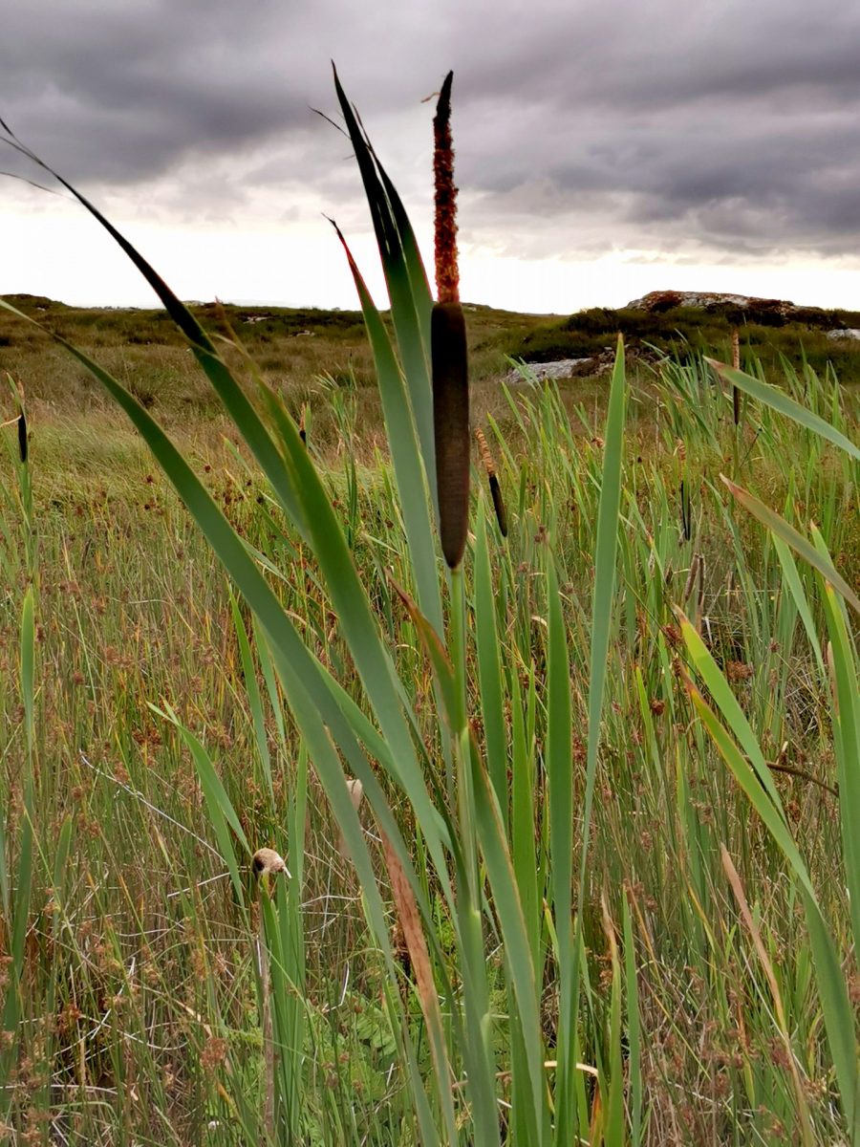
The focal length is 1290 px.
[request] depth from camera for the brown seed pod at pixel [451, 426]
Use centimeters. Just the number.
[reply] 78.1
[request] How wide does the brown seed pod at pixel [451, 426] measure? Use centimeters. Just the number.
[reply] 2.0
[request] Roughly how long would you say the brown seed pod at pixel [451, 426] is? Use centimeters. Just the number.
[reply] 16.0
